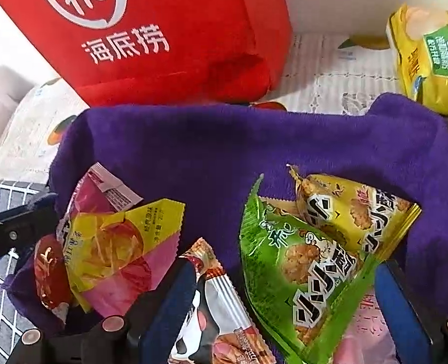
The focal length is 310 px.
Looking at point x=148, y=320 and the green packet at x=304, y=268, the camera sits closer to point x=148, y=320.
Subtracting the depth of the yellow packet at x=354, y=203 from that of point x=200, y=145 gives 0.10 m.
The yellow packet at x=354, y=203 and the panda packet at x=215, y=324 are 0.09 m apart.
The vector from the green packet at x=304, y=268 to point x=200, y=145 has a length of 0.14 m.
